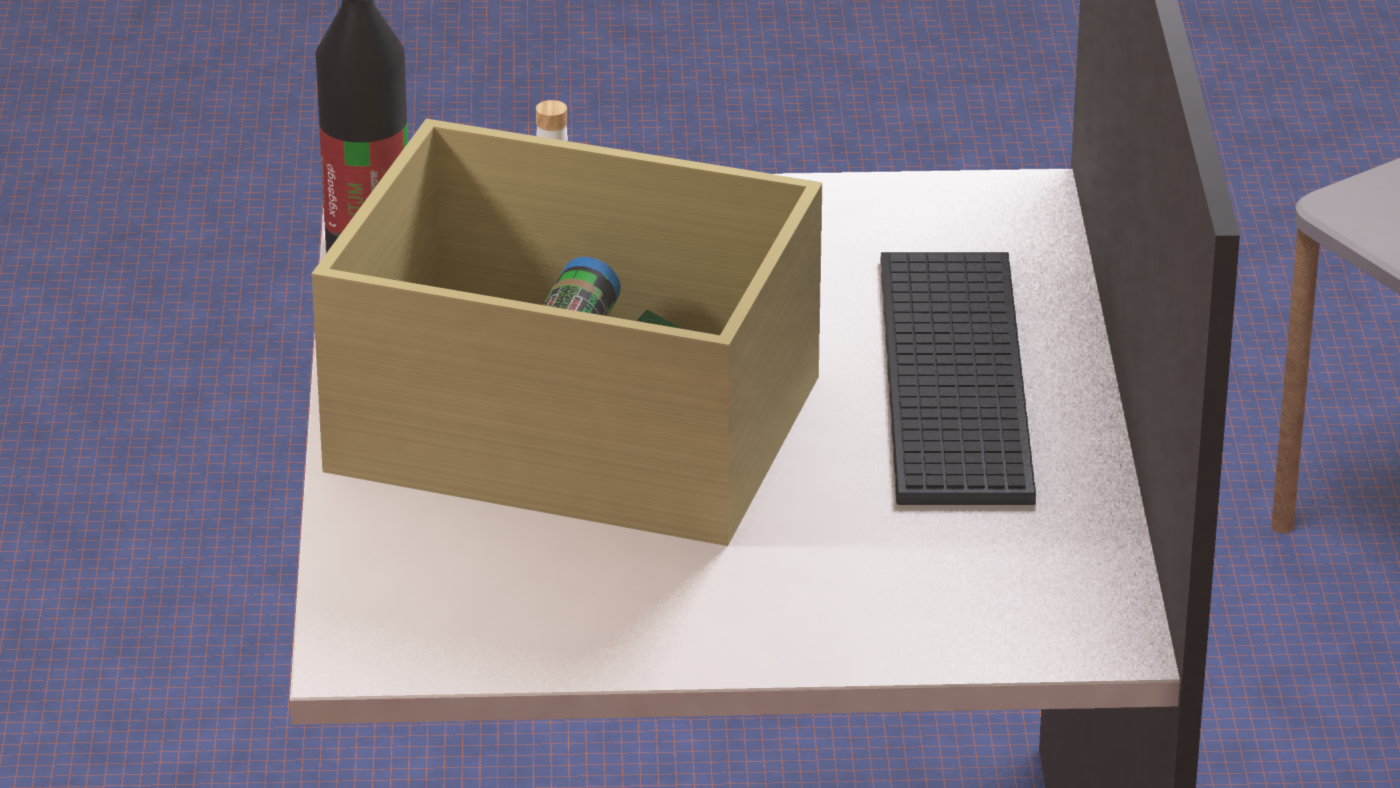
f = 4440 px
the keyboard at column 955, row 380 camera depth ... 4.30m
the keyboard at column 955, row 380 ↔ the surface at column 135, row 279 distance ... 1.94m
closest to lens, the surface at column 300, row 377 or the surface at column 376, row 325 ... the surface at column 376, row 325
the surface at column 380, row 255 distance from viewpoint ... 4.20m
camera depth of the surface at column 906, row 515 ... 4.13m
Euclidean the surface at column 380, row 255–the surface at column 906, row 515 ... 0.56m
